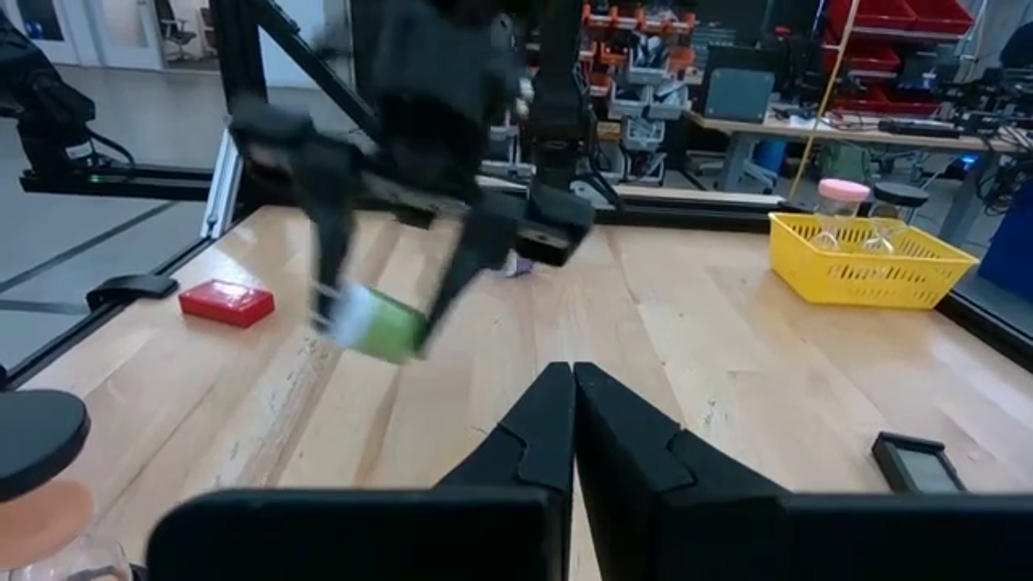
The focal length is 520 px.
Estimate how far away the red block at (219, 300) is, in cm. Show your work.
Actual size ≈ 6.7 cm
Opposite edges: (185, 292), (270, 313)
Size in the image = √((270 - 185)² + (313 - 292)²) = 88 px
Distance = focal length × actual size / size in the image = 520 × 6.7 / 88 = 39.6 cm
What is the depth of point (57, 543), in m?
0.17
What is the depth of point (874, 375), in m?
0.40
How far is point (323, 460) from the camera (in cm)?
28.5
